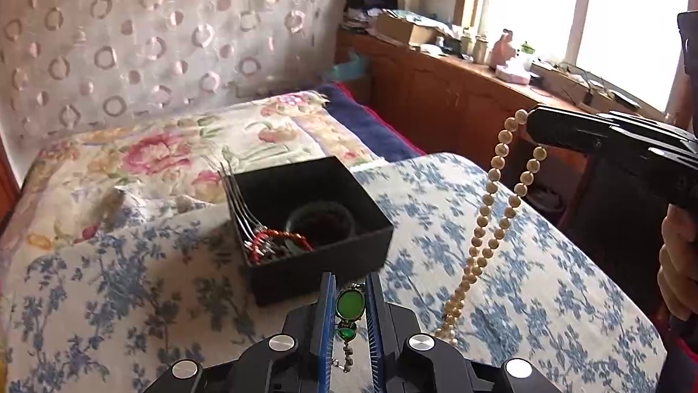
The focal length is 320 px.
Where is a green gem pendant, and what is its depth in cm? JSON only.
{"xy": [350, 300], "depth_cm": 11.7}
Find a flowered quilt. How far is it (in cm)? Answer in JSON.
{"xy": [102, 311], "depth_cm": 21.5}
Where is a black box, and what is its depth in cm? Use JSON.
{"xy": [273, 191], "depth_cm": 33.0}
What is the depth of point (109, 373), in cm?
17.3
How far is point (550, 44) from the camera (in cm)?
135.0
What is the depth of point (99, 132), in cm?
99.9
